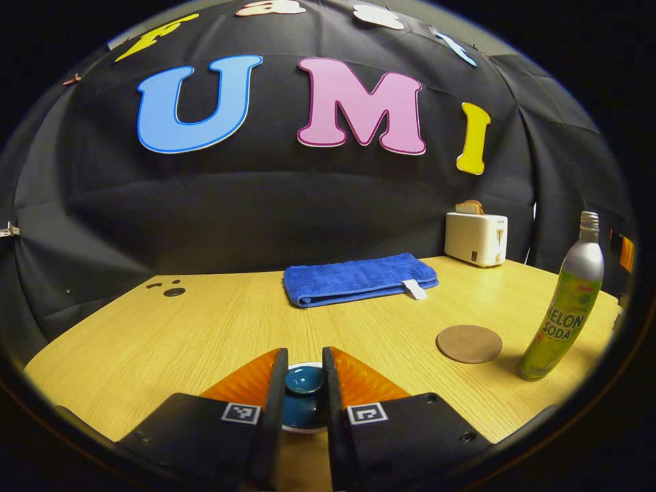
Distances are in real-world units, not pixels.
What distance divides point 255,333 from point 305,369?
19.3 cm

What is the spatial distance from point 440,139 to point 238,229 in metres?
0.691

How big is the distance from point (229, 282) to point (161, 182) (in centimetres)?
35.6

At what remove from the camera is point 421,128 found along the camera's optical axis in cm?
54.3

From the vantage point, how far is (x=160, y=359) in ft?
0.576

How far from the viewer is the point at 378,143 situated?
533 millimetres

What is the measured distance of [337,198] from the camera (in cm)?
56.5

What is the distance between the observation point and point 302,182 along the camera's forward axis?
52.8 cm

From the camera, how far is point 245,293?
0.430 m

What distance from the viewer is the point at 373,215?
608mm

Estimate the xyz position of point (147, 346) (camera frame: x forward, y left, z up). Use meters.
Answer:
(0.194, 0.245, -0.156)

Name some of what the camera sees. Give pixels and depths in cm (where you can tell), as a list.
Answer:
- blue lid (303, 380): 10.3 cm
- white toaster (475, 238): 56.5 cm
- table (197, 335): 25.2 cm
- round coaster (469, 343)
- bottle (560, 308)
- folded blue towel (359, 278): 43.6 cm

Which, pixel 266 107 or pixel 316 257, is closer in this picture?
pixel 266 107

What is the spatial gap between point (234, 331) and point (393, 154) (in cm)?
60.7

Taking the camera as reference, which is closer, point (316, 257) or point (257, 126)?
point (257, 126)

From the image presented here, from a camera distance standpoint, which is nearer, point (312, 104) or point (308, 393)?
point (308, 393)

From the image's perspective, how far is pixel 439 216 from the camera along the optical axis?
0.665 meters

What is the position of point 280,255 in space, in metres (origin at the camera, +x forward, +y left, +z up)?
(0.588, 0.128, -0.030)
